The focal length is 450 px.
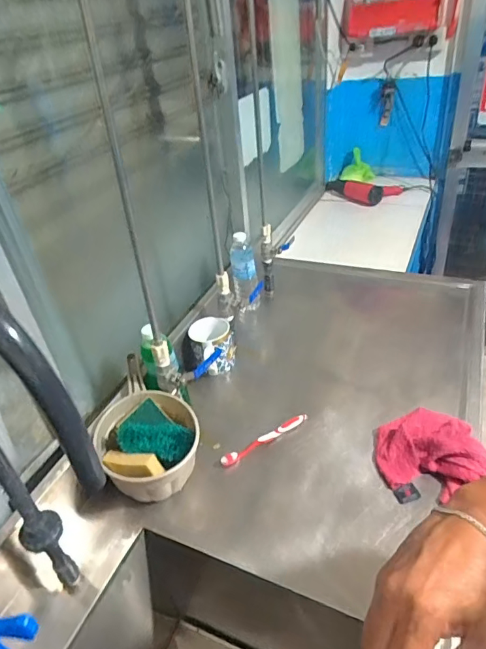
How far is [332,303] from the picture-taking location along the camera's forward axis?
115.1 cm

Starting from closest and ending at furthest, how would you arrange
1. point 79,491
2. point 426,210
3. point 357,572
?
point 357,572 < point 79,491 < point 426,210

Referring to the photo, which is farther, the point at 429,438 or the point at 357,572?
the point at 429,438

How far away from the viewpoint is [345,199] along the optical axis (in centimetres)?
177.7

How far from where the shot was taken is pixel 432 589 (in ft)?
1.013

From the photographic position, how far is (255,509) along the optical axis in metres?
0.716

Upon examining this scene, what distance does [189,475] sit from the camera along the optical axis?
776 millimetres

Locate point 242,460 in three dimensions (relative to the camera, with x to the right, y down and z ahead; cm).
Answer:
(-0.1, 23.9, 79.0)

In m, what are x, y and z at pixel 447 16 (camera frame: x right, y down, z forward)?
(0.777, -1.173, 1.714)

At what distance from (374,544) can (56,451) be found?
1.915ft

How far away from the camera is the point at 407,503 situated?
71.1cm

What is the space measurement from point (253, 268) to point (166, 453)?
52.6cm

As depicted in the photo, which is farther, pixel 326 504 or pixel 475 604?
pixel 326 504

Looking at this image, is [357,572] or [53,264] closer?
[357,572]

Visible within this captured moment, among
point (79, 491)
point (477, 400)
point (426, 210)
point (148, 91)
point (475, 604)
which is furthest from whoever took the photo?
point (426, 210)

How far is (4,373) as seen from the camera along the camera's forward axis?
73.2cm

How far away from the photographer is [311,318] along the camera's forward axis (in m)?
1.106

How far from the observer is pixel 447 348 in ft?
3.301

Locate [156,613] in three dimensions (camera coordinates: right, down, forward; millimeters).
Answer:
(-178, 596, 928)

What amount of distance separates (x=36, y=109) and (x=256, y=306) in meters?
0.659

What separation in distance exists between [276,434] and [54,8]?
3.344 feet

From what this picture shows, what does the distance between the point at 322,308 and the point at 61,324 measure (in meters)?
0.626

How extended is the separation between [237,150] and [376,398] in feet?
2.377
